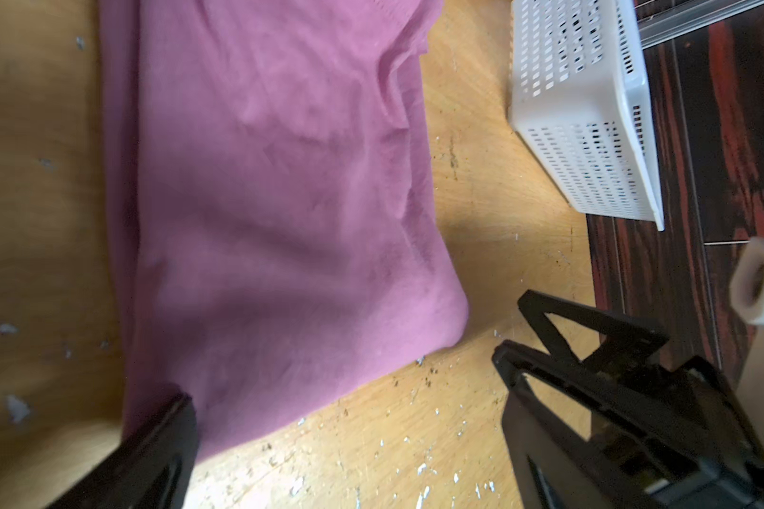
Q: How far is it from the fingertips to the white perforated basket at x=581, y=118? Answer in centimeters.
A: 32.7
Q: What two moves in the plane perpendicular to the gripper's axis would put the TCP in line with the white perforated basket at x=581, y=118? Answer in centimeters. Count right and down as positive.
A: [21.9, -3.6]
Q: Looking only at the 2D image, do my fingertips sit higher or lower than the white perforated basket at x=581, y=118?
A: lower
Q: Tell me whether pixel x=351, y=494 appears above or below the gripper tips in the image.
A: below
